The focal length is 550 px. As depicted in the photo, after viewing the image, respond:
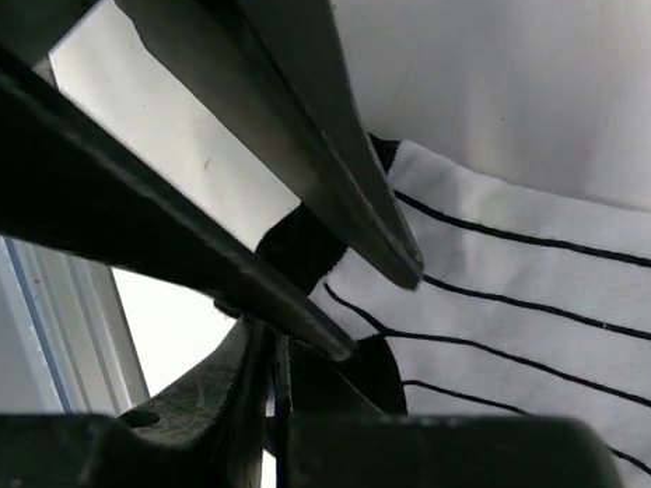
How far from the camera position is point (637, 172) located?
0.120 metres

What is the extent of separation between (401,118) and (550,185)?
4.1 cm

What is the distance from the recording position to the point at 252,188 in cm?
18.2

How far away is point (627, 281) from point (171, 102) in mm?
149

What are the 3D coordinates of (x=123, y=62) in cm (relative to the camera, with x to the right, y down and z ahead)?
(-7.4, -6.7, 19.8)

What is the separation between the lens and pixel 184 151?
194mm

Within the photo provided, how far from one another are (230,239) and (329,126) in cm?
2.1

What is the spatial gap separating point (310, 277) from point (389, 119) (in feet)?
0.155

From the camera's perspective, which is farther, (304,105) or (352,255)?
(352,255)

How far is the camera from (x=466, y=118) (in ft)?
0.445

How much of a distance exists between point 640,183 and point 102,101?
0.184 meters

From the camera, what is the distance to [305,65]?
69 mm

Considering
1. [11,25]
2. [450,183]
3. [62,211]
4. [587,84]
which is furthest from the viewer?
[450,183]

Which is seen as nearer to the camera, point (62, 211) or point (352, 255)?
point (62, 211)

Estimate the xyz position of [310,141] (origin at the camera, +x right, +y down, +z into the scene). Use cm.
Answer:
(-0.2, -1.4, 7.8)

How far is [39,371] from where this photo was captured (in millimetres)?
308

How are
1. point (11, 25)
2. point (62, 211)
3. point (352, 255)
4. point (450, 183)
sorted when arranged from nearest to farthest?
1. point (62, 211)
2. point (11, 25)
3. point (450, 183)
4. point (352, 255)

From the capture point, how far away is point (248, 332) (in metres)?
0.120

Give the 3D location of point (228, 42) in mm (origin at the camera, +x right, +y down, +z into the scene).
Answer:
(-12, -25, 68)

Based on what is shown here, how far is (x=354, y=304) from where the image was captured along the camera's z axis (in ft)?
0.564

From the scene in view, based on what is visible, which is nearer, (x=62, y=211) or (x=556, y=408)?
(x=62, y=211)

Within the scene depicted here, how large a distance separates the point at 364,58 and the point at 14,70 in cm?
11.0

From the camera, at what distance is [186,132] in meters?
0.190
